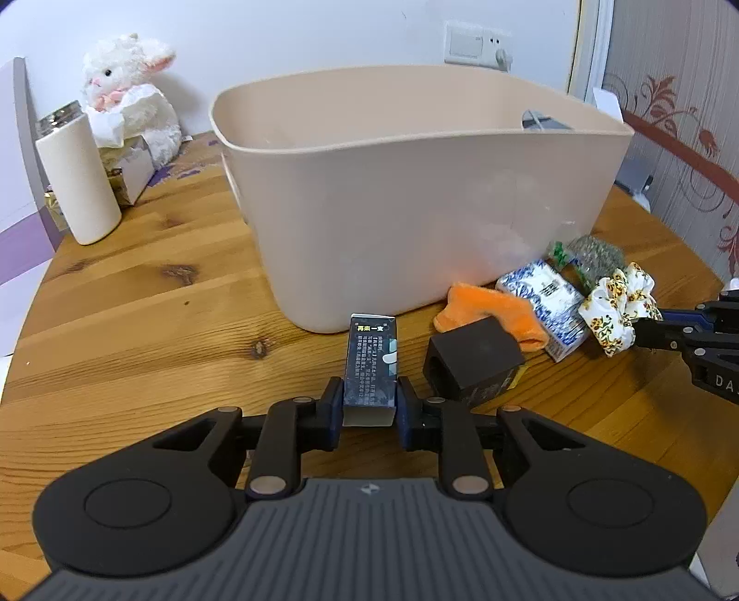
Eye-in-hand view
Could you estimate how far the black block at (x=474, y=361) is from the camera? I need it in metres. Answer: ~0.156 metres
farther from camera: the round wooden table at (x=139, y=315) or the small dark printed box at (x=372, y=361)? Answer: The round wooden table
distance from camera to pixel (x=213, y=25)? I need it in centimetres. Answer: ~37.9 centimetres
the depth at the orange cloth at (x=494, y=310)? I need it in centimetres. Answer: ~17.5 centimetres
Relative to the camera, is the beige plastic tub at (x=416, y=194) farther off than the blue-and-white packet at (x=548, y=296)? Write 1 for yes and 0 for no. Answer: 0
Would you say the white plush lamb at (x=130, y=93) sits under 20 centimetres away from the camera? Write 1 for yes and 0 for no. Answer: 0
